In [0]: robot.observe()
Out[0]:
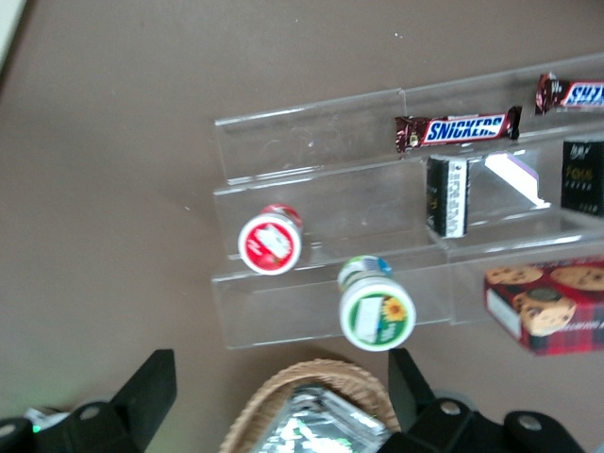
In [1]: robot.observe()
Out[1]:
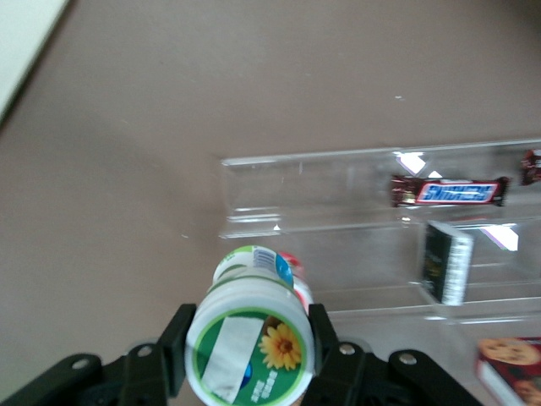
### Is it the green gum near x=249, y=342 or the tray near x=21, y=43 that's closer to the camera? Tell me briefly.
Closer: the green gum

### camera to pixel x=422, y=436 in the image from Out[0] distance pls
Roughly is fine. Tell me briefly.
Its depth is about 8cm.

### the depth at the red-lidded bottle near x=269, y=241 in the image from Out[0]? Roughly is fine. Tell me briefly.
It's roughly 32cm from the lens.

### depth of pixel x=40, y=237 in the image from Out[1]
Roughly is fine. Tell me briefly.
I'd estimate 46cm.

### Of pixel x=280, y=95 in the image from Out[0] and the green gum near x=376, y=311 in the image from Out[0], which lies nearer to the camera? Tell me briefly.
I'd say the green gum near x=376, y=311 in the image from Out[0].

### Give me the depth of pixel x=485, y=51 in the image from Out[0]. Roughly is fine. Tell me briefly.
Estimated at 44cm.

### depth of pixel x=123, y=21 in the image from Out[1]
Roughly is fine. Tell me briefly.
About 41cm.

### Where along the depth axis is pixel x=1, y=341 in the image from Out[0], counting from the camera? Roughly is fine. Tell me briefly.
Depth: 55cm.

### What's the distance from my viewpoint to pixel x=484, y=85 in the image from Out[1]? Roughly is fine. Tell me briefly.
42cm or so.

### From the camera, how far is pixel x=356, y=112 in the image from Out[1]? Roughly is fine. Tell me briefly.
It's about 43cm away.

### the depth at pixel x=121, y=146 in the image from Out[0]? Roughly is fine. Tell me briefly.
48cm or so.

